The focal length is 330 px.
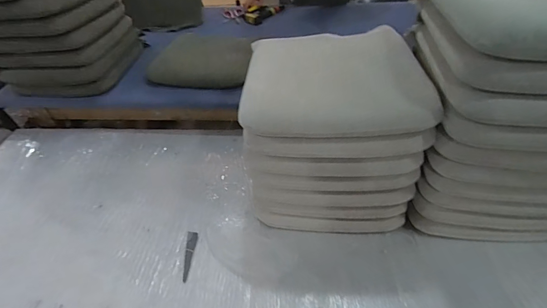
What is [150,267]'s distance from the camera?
94.2 cm

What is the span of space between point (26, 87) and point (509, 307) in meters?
1.84

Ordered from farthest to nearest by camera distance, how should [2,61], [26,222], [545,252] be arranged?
1. [2,61]
2. [26,222]
3. [545,252]

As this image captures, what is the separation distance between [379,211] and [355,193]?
3.99 inches

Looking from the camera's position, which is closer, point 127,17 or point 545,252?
point 545,252

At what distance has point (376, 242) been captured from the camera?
94.4 cm

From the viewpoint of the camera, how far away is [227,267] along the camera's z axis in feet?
3.05

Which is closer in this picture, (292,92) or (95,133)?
(292,92)

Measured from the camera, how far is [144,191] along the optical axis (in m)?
1.15

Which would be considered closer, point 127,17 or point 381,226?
point 381,226

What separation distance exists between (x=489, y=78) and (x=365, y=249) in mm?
530

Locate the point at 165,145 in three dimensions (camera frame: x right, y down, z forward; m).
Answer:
(-0.439, -0.034, 1.340)

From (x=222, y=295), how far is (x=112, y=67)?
1025 mm

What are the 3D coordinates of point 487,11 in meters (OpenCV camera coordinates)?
(0.389, -0.260, 0.602)

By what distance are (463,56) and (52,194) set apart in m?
1.30

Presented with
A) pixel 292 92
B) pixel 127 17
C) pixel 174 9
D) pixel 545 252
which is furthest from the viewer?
pixel 174 9

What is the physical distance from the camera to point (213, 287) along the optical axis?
88.8cm

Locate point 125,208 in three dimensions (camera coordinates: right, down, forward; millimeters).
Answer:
(-492, 181, 1098)

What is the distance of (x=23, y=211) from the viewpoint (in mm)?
1108

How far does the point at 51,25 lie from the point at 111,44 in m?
0.23

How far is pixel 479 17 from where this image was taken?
61.1 centimetres

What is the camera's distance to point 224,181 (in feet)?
3.79

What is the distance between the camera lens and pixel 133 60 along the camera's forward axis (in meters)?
1.48
